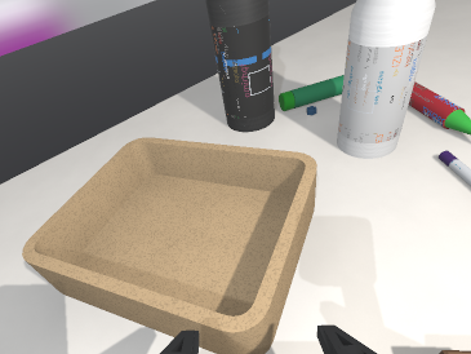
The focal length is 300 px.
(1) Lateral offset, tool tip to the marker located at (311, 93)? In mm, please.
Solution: 79 mm right, roughly.
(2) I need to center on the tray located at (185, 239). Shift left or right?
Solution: I'd say left.
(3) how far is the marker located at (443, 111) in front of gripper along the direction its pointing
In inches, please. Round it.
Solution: The marker located at (443, 111) is 7 in ahead.
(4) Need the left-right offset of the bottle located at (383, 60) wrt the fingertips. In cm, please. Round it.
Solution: 9 cm right to line up with the bottle located at (383, 60).
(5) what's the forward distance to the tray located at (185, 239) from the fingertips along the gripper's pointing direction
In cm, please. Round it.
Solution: Around 11 cm forward.
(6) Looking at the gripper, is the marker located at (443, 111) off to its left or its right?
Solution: I'm going with right.
